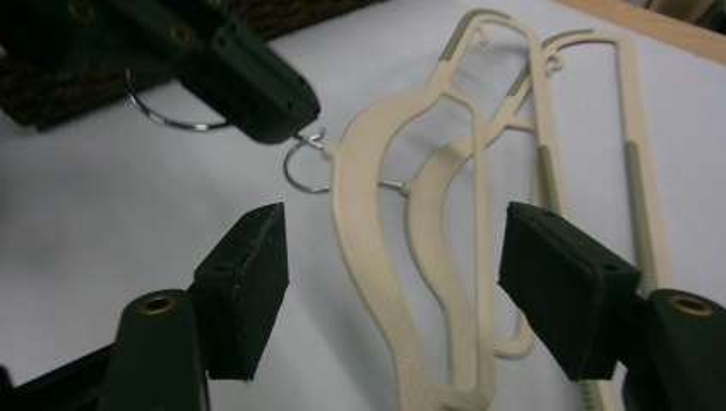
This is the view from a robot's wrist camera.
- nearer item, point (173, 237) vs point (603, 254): Point (603, 254).
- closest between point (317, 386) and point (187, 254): Point (317, 386).
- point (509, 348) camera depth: 0.156 m.
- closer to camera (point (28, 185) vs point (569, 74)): Point (28, 185).
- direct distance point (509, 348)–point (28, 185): 0.289 m.
